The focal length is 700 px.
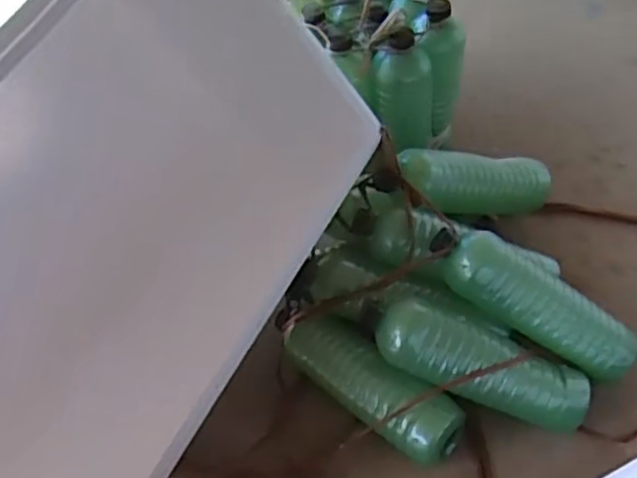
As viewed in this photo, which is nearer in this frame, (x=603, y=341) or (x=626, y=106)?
(x=603, y=341)

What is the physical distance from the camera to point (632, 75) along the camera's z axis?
1101mm

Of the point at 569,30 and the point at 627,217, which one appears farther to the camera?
the point at 569,30

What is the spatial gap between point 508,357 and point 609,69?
63.2cm

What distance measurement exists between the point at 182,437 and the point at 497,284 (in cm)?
34.0

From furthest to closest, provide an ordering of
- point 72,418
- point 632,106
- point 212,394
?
point 632,106
point 72,418
point 212,394

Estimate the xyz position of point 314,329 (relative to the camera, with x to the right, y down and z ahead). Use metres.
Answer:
(-0.005, 0.101, 0.789)

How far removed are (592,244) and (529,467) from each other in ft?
1.027

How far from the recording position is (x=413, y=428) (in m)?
0.698

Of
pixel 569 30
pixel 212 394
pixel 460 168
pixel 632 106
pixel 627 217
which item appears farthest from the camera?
pixel 569 30

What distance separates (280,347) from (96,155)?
0.943ft

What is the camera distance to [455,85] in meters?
0.915

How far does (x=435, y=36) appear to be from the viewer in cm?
83.3

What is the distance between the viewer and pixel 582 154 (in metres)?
0.983

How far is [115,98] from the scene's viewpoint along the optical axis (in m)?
0.759

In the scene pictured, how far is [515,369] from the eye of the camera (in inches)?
27.47

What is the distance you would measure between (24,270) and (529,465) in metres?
0.561

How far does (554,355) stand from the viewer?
2.408 feet

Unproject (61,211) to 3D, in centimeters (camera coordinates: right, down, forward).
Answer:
(-26.6, -2.9, 74.1)

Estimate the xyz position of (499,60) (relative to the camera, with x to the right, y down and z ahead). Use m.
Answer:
(0.290, -0.285, 1.118)

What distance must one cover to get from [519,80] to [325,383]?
0.611m

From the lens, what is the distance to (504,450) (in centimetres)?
74.9
